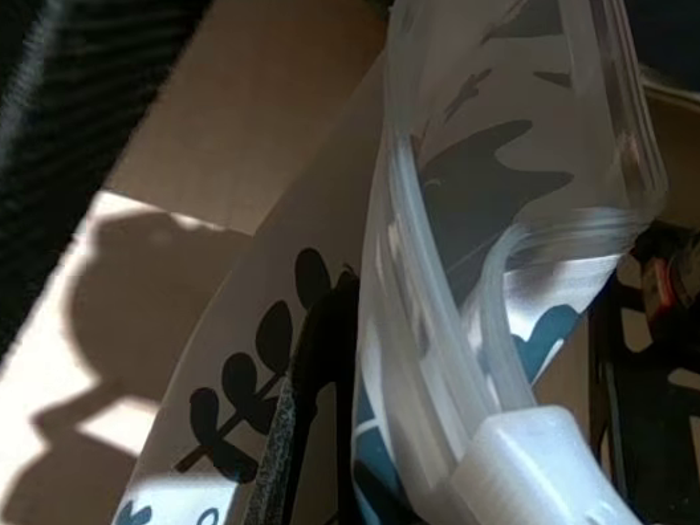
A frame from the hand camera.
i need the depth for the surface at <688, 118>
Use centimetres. Close to 146.7 centimetres.
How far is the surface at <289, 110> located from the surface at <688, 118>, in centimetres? I'd say 69.4 centimetres.
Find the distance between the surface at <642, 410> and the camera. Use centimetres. It's roughly 48.2 centimetres from the lens.
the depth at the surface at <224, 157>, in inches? 59.5 inches.
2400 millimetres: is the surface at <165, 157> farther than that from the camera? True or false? false
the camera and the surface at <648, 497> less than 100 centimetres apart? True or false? true
